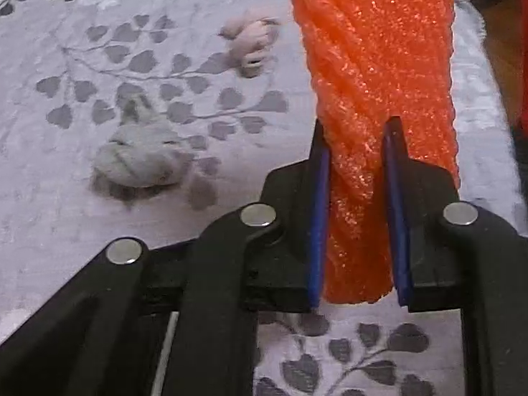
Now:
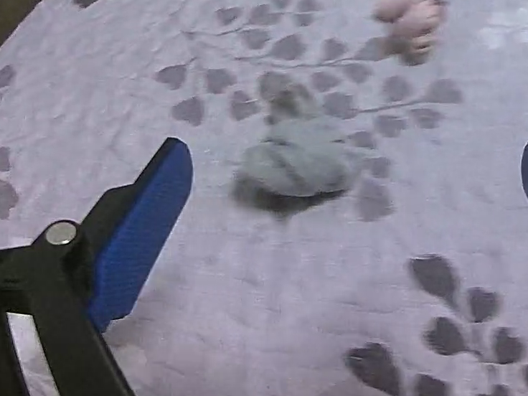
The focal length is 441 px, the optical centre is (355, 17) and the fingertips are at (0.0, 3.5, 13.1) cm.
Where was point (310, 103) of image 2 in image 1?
[150, 111]
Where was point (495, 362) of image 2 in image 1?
[303, 334]
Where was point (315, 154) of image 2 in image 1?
[148, 153]
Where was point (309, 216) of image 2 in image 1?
[149, 204]
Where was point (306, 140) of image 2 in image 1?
[142, 141]
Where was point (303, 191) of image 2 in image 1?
[140, 183]
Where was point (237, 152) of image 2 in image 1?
[94, 151]
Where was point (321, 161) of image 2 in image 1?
[151, 159]
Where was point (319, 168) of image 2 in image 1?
[149, 164]
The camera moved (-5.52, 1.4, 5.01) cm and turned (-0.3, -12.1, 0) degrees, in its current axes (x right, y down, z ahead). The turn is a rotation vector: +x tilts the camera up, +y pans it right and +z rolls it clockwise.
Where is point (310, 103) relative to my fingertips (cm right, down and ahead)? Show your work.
Match in image 1: (150, 111)
Lens distortion: too large to triangulate
Estimated depth ≈ 26.1 cm
Right of the camera = (x - centre x) * depth / focal length = (310 - 355) * 26.1 / 441 = -2.7 cm
Down from the camera = (y - centre y) * depth / focal length = (103 - 17) * 26.1 / 441 = 5.1 cm
From the fingertips = (right, down, depth) - fingertips = (-2.7, 5.1, 26.1) - (0.0, 3.5, 13.1) = (-2.7, 1.6, 13.0) cm
Between the fingers? no
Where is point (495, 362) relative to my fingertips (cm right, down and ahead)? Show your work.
Match in image 1: (303, 334)
Lens distortion: too large to triangulate
Estimated depth ≈ 15.9 cm
Right of the camera ≈ 6.9 cm
Down from the camera ≈ 17.1 cm
From the fingertips = (right, down, depth) - fingertips = (6.9, 17.1, 15.9) - (0.0, 3.5, 13.1) = (6.9, 13.6, 2.8) cm
Between the fingers? no
